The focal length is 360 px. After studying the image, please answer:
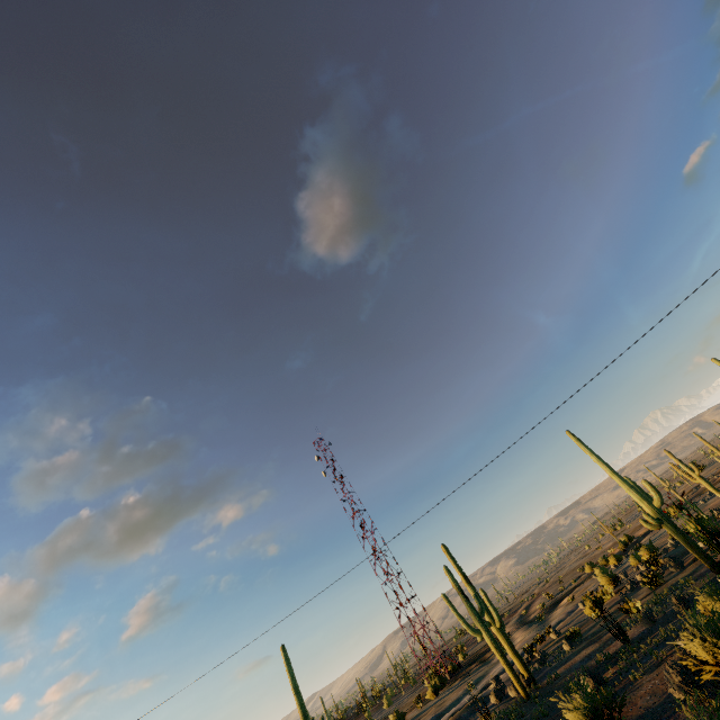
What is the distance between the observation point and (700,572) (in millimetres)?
23797

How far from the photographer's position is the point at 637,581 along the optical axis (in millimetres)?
33812

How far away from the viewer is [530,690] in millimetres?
22922

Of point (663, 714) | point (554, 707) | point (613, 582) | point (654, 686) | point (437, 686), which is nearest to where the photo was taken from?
point (663, 714)

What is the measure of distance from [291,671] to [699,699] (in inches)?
846

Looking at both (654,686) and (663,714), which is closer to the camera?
(663,714)

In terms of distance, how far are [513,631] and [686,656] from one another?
72.2 meters

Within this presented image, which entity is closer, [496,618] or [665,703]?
[665,703]

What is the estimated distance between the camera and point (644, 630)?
20250 mm

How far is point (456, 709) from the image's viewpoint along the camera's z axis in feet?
115

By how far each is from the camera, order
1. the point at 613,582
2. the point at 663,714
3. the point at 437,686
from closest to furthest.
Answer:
the point at 663,714 → the point at 613,582 → the point at 437,686

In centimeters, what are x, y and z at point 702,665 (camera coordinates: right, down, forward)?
(1079, 962, 1134)

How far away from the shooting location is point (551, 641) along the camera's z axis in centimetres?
3412

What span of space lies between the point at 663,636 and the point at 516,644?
44927mm

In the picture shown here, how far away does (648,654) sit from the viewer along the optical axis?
17.1 meters

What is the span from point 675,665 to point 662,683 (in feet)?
11.0

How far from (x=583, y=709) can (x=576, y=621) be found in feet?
101

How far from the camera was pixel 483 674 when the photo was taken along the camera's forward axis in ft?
152

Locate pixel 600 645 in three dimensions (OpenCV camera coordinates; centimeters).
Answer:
(1530, 1817, 2294)

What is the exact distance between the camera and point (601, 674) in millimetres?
18531

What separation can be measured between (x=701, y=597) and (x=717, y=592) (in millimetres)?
673

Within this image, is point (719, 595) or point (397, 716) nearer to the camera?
point (719, 595)

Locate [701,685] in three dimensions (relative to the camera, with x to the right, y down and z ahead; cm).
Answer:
(1066, 1016, 1123)
